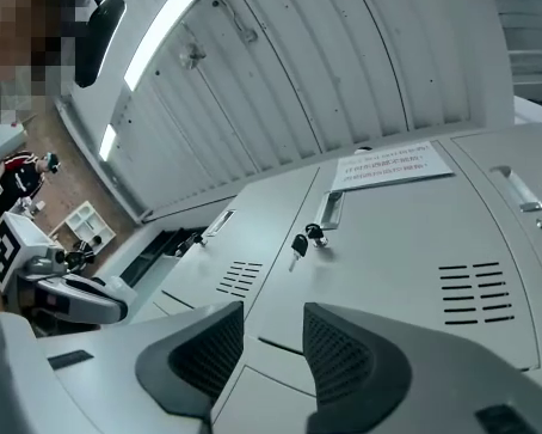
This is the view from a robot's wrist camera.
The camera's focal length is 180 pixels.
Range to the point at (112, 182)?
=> 341cm
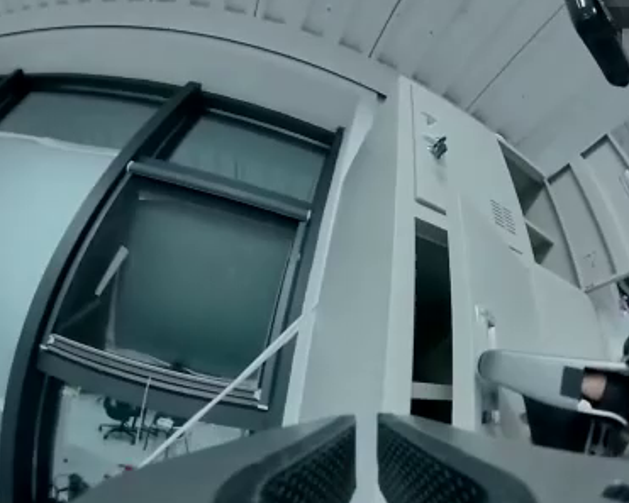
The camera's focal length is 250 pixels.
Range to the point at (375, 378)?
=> 23cm
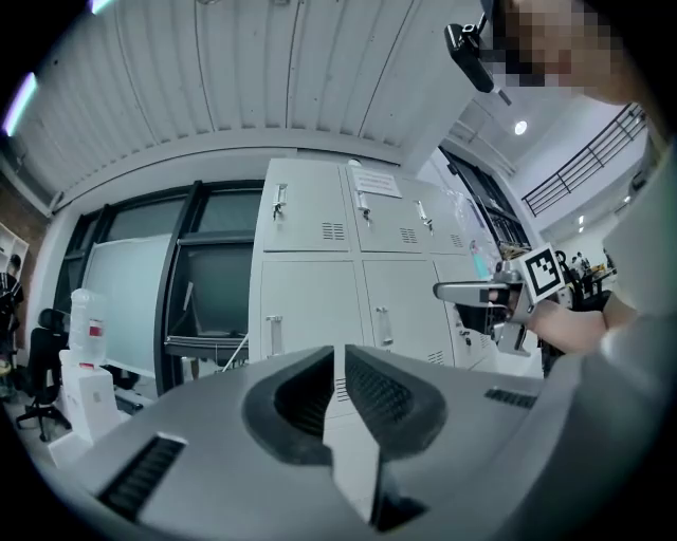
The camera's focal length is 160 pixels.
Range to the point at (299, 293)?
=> 41cm
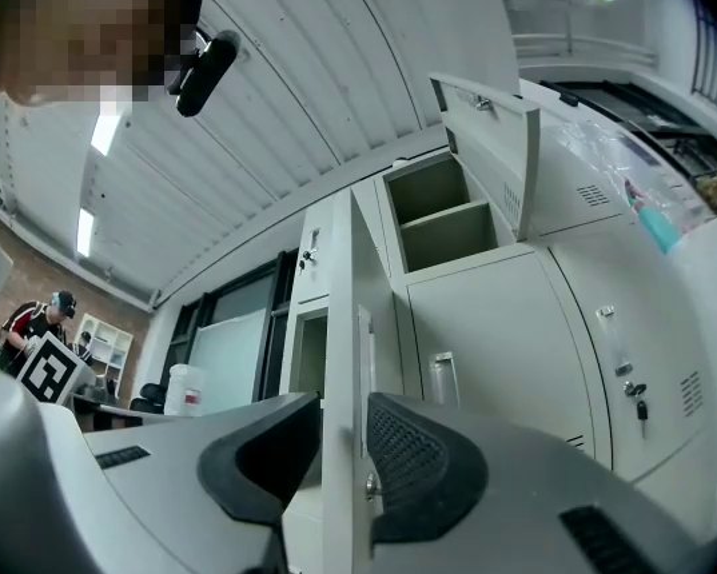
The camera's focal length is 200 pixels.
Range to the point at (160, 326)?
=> 256cm
